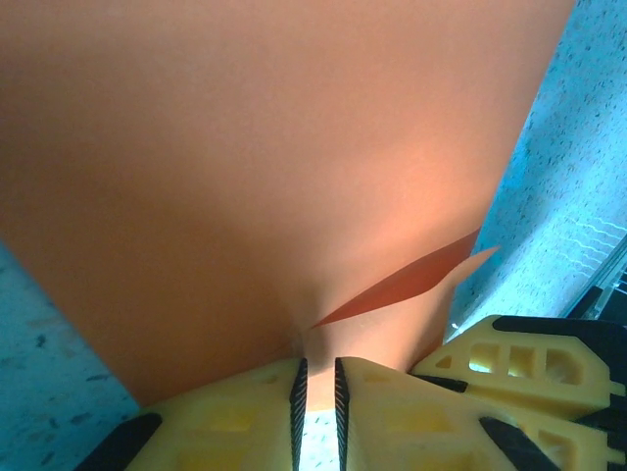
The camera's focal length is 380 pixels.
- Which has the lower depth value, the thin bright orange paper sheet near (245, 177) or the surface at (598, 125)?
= thin bright orange paper sheet near (245, 177)
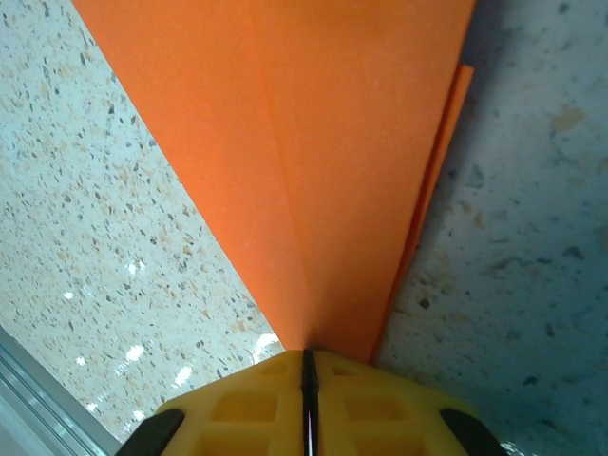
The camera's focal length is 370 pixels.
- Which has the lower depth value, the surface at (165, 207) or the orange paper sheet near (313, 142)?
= orange paper sheet near (313, 142)
